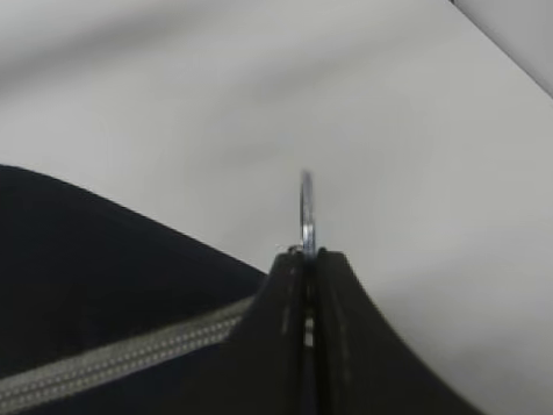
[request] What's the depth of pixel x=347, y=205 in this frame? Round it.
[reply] 13 inches.
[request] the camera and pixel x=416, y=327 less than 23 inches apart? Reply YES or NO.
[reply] YES.
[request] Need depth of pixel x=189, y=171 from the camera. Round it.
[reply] 15 inches.
